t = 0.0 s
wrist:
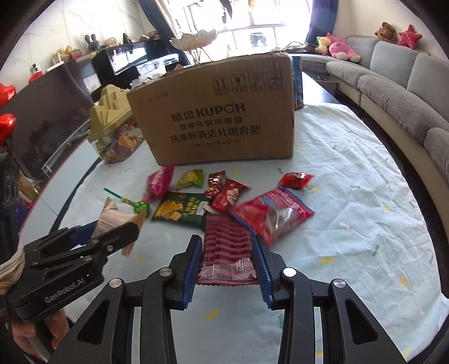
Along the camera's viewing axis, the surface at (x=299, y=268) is 5.6 in out.
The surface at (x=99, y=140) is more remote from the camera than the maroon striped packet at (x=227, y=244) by 8.9 in.
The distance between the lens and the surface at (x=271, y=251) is 6.4 in.
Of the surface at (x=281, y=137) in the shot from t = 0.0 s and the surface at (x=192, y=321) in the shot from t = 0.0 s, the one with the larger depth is the surface at (x=281, y=137) in the shot from t = 0.0 s.
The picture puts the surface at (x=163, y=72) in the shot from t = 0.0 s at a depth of 22.1 in.
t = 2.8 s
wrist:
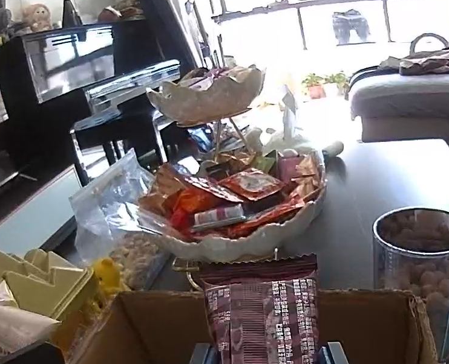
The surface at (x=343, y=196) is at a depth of 26.9 in.
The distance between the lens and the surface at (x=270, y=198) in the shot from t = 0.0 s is 6.8 in.
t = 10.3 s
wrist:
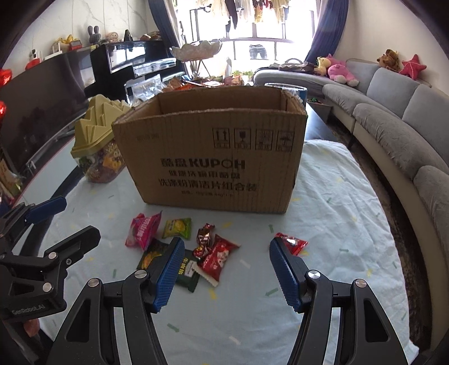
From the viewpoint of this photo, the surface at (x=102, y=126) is 11.3 in away.
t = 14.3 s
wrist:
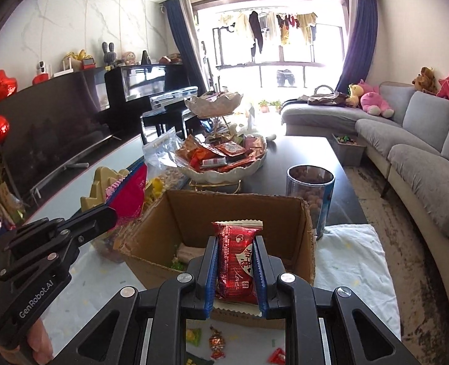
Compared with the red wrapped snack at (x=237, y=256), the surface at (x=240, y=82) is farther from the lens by 143.5 in.
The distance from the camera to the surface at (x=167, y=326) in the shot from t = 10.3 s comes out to 5.6 in.
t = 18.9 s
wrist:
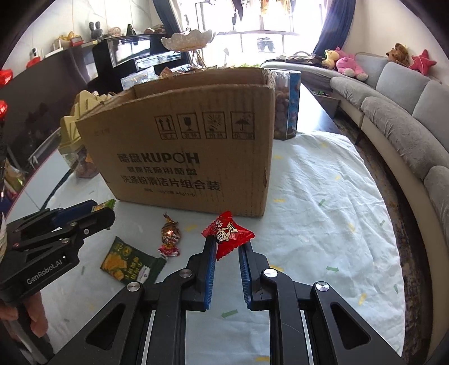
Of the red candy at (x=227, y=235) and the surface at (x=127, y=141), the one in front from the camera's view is the red candy at (x=227, y=235).
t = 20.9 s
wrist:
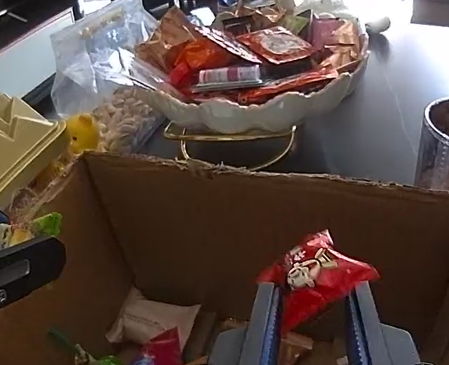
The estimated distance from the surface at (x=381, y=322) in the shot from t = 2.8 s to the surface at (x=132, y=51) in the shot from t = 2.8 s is 104.4 in.
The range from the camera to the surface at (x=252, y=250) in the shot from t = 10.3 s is 8.2 in.
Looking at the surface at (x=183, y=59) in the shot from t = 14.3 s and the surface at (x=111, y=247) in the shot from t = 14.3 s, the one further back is the surface at (x=183, y=59) in the shot from t = 14.3 s.
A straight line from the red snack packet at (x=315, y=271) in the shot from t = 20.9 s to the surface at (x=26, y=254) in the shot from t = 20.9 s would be 4.0 in long.
